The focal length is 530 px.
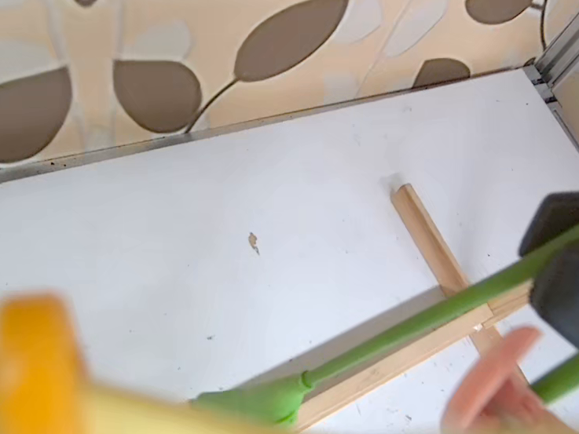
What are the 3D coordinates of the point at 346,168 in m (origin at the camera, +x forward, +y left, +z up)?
(0.524, -0.059, 0.044)

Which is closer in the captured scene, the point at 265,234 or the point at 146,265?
the point at 146,265

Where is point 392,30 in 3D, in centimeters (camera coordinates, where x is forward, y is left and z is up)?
(52.2, -10.3, 17.0)

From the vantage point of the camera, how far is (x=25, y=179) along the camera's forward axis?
43.4cm

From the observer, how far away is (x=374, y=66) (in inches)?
21.90

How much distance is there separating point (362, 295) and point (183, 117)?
22.1cm

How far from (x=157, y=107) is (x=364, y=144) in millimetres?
207

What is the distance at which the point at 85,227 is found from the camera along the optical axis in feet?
1.40

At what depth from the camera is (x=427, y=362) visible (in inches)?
17.53

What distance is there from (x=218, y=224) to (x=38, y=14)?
0.19 meters

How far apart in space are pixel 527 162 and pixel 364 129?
20.4cm

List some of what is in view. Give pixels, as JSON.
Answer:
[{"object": "pink clothespin", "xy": [490, 388]}]

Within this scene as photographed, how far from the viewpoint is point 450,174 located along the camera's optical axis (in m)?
0.56

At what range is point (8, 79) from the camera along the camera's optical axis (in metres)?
0.38

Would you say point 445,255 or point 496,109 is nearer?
point 445,255

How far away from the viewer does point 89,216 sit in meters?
0.43

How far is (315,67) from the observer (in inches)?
20.28

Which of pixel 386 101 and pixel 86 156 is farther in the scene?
pixel 386 101
